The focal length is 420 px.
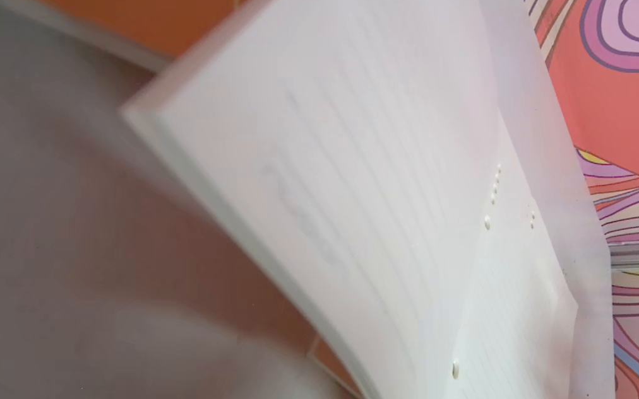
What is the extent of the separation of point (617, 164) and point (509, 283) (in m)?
0.434

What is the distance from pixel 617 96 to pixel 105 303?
549 millimetres

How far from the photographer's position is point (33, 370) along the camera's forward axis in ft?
0.271

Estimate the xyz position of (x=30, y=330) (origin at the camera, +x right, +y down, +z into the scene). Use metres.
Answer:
(-0.049, 0.022, 0.083)

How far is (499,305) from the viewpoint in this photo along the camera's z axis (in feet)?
0.709

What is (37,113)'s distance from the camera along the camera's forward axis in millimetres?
88

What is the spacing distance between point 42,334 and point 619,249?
832mm

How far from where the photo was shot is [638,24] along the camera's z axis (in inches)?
15.15

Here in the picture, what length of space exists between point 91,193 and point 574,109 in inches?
21.36

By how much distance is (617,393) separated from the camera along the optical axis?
581 mm

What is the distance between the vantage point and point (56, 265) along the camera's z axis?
87mm

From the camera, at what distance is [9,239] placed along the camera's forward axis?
0.273 ft

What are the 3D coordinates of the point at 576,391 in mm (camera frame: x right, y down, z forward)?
(248, 175, 362)

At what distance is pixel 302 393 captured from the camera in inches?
4.80

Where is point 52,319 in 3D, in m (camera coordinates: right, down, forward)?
(-0.047, 0.021, 0.086)

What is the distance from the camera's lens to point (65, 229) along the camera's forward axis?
0.291ft

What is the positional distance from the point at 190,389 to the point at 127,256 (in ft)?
0.103
